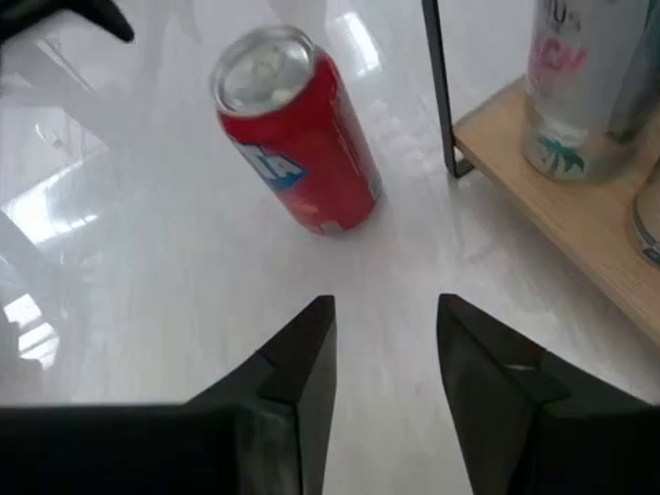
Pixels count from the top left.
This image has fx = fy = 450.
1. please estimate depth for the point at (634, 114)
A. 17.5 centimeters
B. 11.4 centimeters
A. 17.5 centimeters
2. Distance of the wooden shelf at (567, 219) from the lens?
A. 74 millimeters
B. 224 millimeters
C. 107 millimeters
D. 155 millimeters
B. 224 millimeters
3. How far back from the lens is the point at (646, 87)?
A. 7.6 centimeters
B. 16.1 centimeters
B. 16.1 centimeters
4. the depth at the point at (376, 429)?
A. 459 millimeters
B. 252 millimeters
B. 252 millimeters
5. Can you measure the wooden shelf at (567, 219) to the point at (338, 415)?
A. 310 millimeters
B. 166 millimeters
B. 166 millimeters
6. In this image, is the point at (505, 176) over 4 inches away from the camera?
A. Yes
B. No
A. Yes
